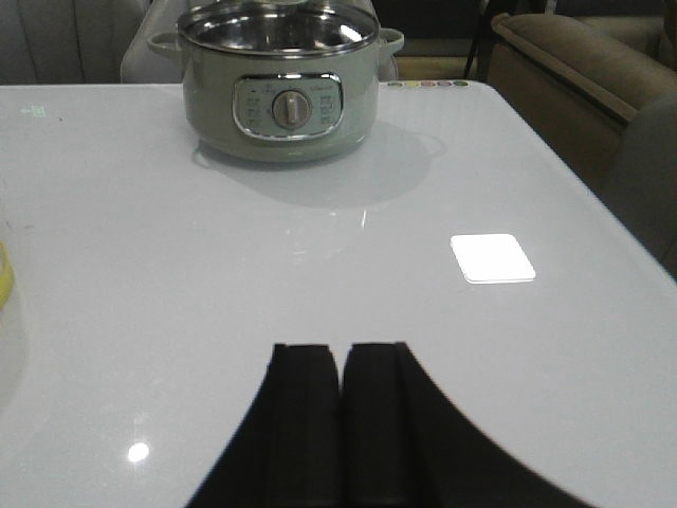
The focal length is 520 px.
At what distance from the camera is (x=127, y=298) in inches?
17.33

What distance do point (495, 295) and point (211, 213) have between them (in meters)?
0.29

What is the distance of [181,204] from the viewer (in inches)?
21.97

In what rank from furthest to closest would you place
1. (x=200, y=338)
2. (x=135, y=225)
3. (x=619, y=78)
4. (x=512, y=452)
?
1. (x=619, y=78)
2. (x=135, y=225)
3. (x=200, y=338)
4. (x=512, y=452)

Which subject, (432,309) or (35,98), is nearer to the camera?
(432,309)

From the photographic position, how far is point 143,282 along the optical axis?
0.46 m

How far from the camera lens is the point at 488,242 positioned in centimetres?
52.1

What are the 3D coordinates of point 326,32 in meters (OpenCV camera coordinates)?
(-0.010, -0.250, 0.624)

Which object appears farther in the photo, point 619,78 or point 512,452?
point 619,78

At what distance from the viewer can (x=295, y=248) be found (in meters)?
0.50

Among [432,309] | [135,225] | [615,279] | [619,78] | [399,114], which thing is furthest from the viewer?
[619,78]

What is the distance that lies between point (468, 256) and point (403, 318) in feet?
0.37

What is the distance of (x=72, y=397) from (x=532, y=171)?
0.54 meters

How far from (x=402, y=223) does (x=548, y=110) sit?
1.01m

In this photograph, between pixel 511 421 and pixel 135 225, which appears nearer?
pixel 511 421

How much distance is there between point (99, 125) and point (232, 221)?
30.4 cm

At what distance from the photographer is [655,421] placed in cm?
36.3

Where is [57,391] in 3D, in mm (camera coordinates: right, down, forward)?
(-194, 104, 367)

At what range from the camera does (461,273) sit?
478 mm

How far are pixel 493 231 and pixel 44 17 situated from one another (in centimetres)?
130.9

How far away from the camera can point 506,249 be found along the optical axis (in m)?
0.51

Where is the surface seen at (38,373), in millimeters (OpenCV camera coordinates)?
(-214, 95, 379)

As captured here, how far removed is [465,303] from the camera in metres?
0.45
